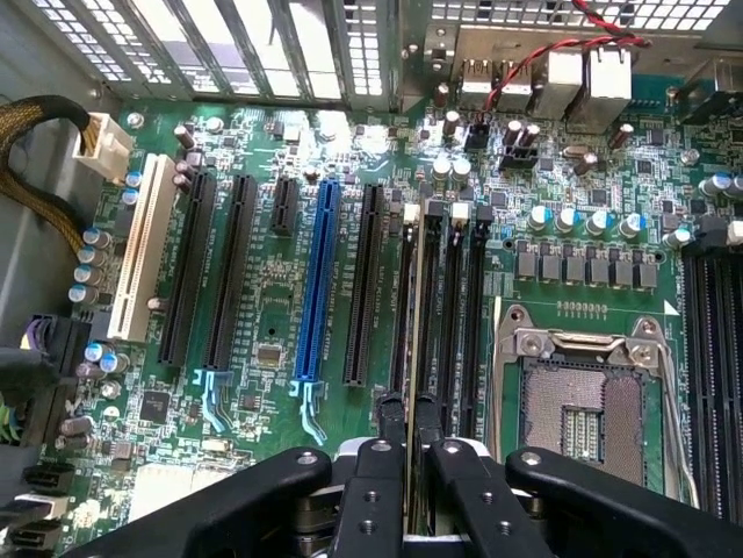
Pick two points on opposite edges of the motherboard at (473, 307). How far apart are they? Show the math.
Actual size ≈ 26.4 cm
Opposite edges: (90, 325), (683, 298)
Apparent size = √((683 - 90)² + (325 - 298)²) = 594 px
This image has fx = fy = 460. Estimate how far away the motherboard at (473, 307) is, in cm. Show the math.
Distance = focal length × actual size / apparent size = 460 × 26.4 / 594 = 20.4 cm
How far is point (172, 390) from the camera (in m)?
0.20
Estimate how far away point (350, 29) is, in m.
0.17
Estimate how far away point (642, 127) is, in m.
0.22
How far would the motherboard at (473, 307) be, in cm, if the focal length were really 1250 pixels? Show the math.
Distance = focal length × actual size / apparent size = 1250 × 26.4 / 594 = 55.6 cm
